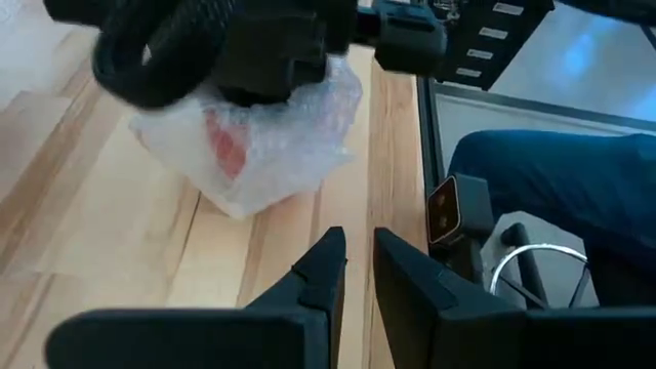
How far is point 132,230 from where the picture was taken? Reply in plain English.
Roughly 240 millimetres.
Pick the nearer of point 426,229 and point 126,21. Reply in plain English.
Point 126,21, it seems.
What depth would a depth sensor at the camera report for point 187,290? Reply in plain English.
Close to 224 millimetres.
How long would a straight line from point 132,230 to point 126,21 be? Reply in plain English.
~179 millimetres
Need the farther of point 558,192 and point 306,260 from the camera. Reply in plain English.
I think point 558,192.
What is the depth value of point 292,289? Reply in plain English.
Somewhere near 65 millimetres.
